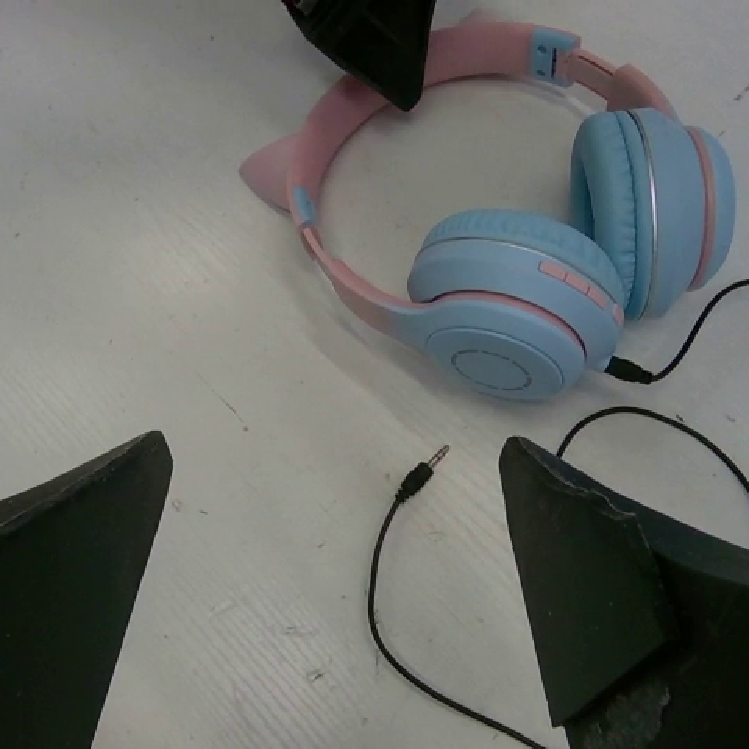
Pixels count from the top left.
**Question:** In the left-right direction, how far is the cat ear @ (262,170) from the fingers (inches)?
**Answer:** Left by 1.9in

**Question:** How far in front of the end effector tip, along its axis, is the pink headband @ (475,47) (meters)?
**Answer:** Roughly 0.263m

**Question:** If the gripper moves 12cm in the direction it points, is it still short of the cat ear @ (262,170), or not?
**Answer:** Yep

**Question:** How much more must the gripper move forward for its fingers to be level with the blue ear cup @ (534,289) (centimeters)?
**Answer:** Roughly 8.4cm

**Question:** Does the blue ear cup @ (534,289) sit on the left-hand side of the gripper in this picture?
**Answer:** Nope

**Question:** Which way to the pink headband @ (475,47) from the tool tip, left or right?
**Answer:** Right

